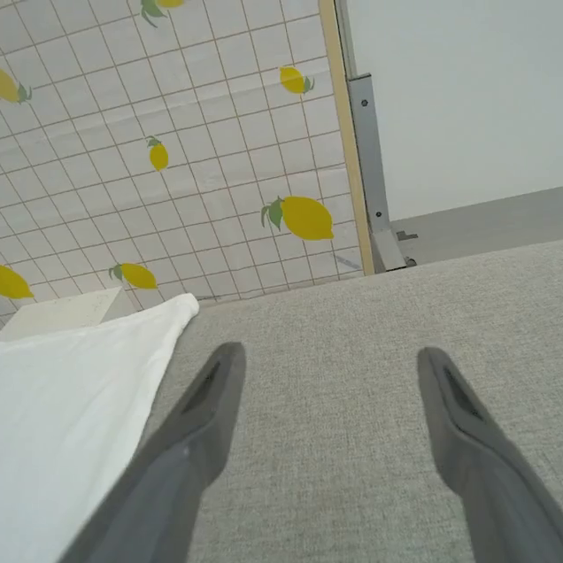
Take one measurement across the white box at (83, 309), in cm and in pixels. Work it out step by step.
Real span: about 24.5 cm
Edge pixels: (4, 325), (130, 301)
Apparent span = sqrt((130 - 4)^2 + (325 - 301)^2) = 128 px
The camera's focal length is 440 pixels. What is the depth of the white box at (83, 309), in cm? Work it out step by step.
Distance = focal length * real span / apparent span = 440 * 24.5 / 128 = 84.2 cm
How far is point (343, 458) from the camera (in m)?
0.167
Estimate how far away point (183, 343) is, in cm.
26.8
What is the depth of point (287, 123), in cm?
65.9
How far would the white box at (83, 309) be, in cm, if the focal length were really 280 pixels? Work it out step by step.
Distance = focal length * real span / apparent span = 280 * 24.5 / 128 = 53.6 cm
